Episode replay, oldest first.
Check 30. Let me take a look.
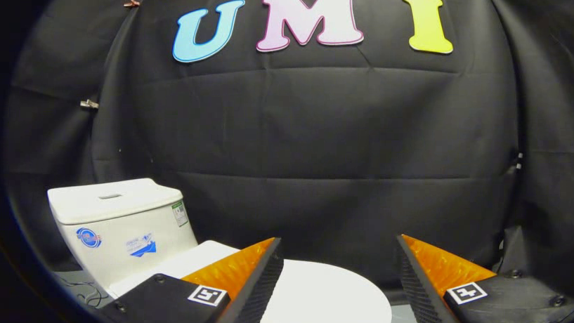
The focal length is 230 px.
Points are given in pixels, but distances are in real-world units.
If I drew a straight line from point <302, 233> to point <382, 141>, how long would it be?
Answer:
Roughly 0.436 m.
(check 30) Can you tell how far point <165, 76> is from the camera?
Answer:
0.756 m or so.
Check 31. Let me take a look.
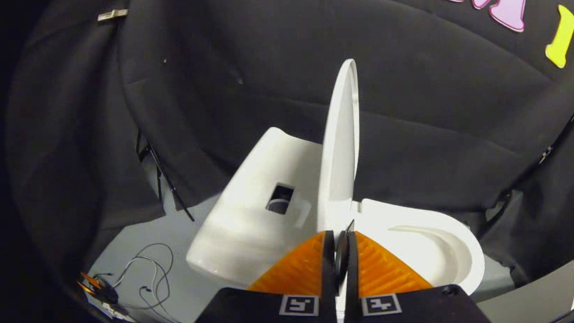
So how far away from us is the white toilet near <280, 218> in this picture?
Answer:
Maybe 0.374 m.
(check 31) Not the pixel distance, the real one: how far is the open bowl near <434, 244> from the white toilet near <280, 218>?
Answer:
Approximately 0.562 m.
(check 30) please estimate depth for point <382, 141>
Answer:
Around 0.618 m.
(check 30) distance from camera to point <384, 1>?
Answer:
The depth is 0.514 m.
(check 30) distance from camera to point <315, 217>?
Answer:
Around 0.716 m.
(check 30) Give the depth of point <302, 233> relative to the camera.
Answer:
It's about 0.738 m away.
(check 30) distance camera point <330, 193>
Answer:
Roughly 0.690 m.
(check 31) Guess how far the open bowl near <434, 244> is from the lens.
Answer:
Depth: 0.583 m.
